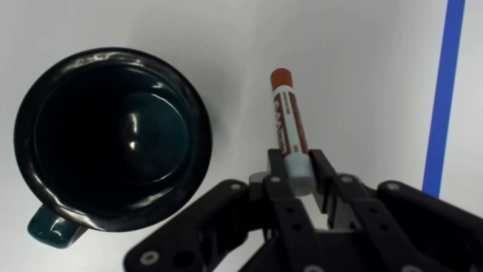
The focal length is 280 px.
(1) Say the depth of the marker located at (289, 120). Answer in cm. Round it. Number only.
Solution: 18
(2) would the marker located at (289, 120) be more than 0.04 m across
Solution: No.
